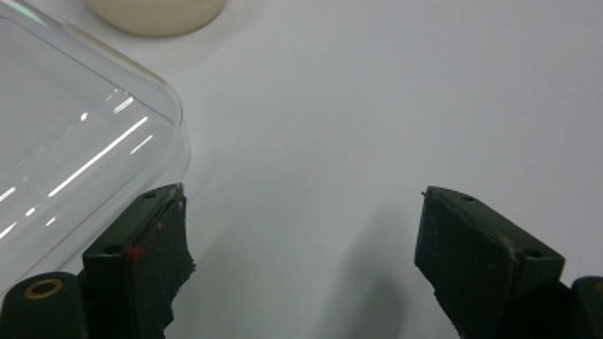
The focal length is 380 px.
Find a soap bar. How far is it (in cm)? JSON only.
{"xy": [145, 14], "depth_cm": 15.1}
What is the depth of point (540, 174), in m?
0.143
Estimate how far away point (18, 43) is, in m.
0.159
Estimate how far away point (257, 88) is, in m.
0.155
